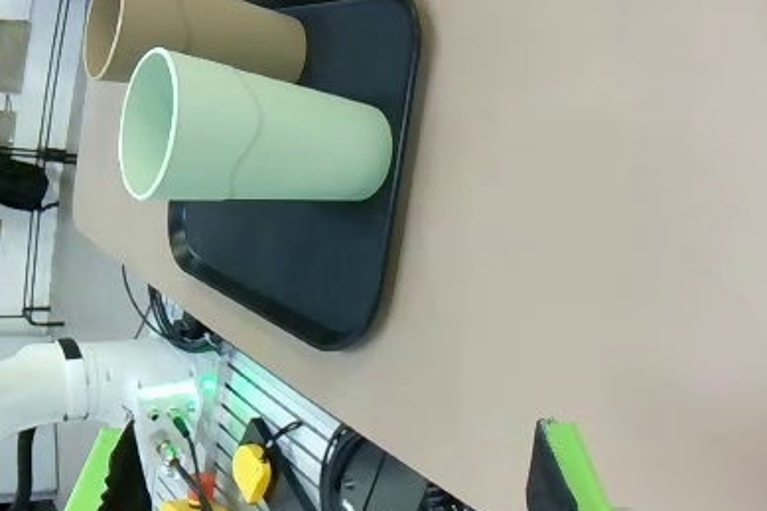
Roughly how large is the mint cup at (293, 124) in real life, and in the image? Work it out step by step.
Physical size ~ 17.0 cm
Endpoints: (121, 124), (387, 124)
Size in pixels = 387 - 121 = 266 px
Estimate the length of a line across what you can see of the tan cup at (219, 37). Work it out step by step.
Physical size ~ 17.3 cm
Endpoints: (86, 18), (305, 50)
Size in pixels = sqrt((305 - 86)**2 + (50 - 18)**2) = 221 px
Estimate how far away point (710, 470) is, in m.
0.277
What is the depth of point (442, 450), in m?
0.418
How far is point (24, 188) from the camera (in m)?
3.818
